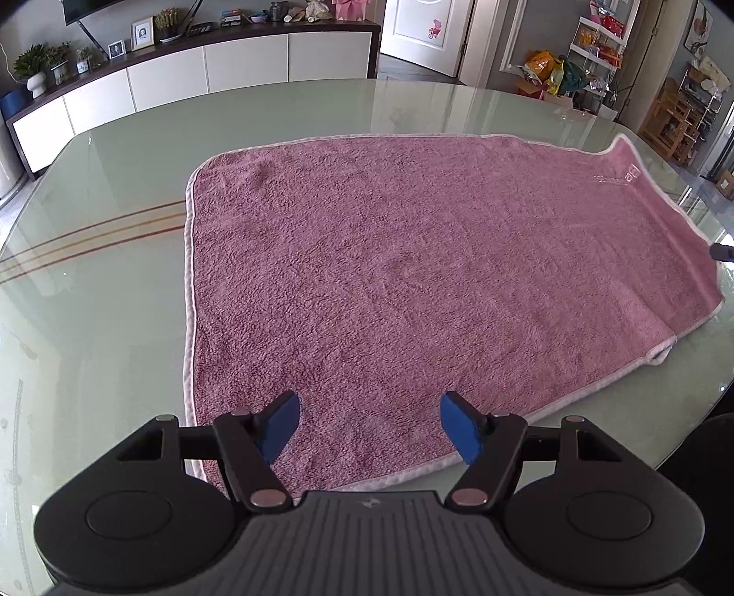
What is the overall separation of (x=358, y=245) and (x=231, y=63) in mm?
1531

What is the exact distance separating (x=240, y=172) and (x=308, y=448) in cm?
27.3

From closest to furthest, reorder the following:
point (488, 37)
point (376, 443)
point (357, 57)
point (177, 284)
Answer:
point (376, 443), point (177, 284), point (357, 57), point (488, 37)

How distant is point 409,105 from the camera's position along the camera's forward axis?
0.449 meters

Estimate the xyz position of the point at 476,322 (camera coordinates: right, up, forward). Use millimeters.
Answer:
(76, -2, 240)

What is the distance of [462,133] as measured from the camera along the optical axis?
0.410 m

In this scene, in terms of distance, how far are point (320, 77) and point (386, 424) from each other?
167.0 cm

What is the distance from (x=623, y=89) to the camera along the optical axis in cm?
177.1

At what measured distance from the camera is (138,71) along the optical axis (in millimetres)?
988

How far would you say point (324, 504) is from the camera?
2.34 inches

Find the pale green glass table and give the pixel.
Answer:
(101,321)

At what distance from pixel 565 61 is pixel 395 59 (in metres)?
1.347

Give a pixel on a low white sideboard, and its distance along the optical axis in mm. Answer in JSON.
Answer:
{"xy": [206, 68], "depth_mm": 1125}

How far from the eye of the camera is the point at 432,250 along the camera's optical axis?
0.897ft

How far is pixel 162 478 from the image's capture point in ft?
0.194

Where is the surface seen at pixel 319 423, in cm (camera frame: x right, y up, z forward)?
(-2.9, -6.0, 19.1)

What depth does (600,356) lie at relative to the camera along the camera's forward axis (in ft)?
0.771

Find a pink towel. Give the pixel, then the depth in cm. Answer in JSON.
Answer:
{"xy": [413, 284], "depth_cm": 25.2}

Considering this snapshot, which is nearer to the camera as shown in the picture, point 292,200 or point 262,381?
point 262,381

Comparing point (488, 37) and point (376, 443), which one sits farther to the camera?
point (488, 37)
